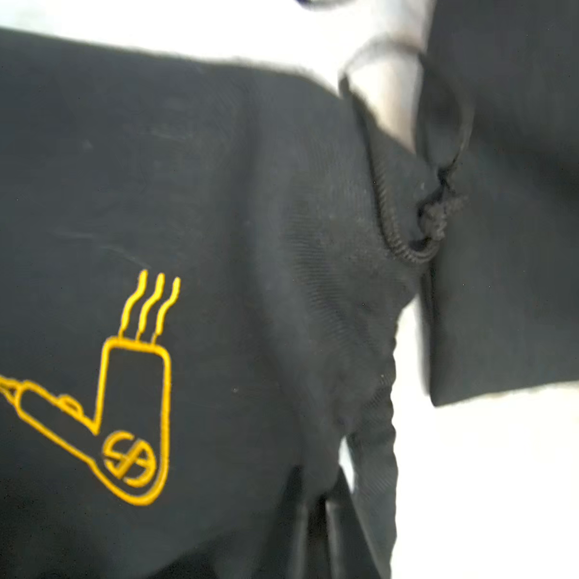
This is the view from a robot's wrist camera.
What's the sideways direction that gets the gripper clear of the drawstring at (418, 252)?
left
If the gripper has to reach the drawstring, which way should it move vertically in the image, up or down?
up
